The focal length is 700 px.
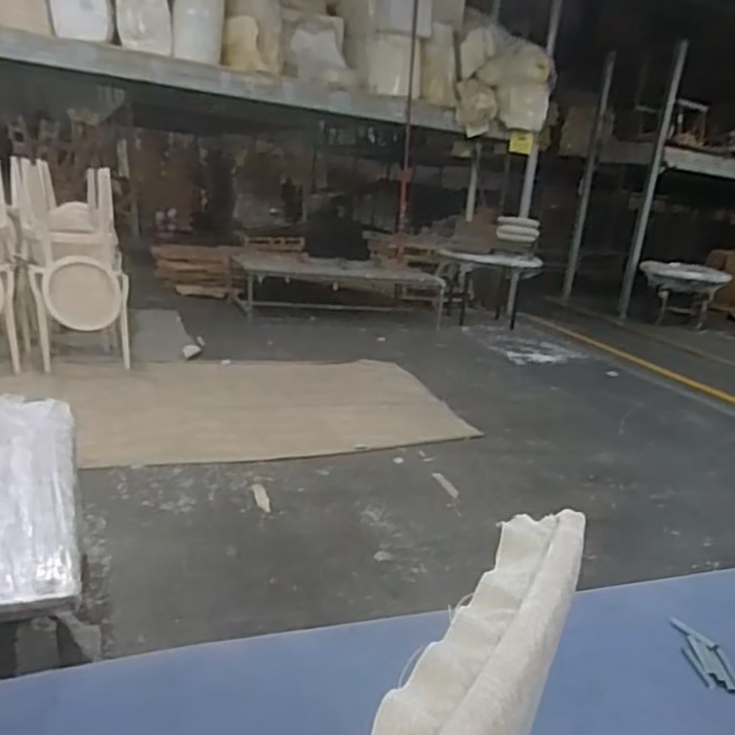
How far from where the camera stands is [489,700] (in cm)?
36.2

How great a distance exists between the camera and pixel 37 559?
1390mm

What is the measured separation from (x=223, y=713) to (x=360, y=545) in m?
1.97

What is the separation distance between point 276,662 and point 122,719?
0.729ft

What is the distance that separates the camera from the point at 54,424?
210.8 centimetres

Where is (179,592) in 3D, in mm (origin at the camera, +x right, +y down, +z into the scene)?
(-659, 816, 2412)

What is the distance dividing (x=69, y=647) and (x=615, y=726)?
101.1 cm

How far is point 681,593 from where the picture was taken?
3.852ft

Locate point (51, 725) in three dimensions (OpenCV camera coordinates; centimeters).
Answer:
(-38.6, 44.4, 81.6)

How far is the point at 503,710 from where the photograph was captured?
1.190 feet

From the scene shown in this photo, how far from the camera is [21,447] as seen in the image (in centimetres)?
191.5

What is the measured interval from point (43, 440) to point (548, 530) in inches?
67.72

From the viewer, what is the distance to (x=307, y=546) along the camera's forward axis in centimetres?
278.3

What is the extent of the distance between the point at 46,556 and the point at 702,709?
4.062 feet

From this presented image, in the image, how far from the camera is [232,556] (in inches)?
105.40

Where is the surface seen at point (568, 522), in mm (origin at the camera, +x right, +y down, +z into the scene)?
(184, 145, 605)

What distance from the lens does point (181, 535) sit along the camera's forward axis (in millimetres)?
2809
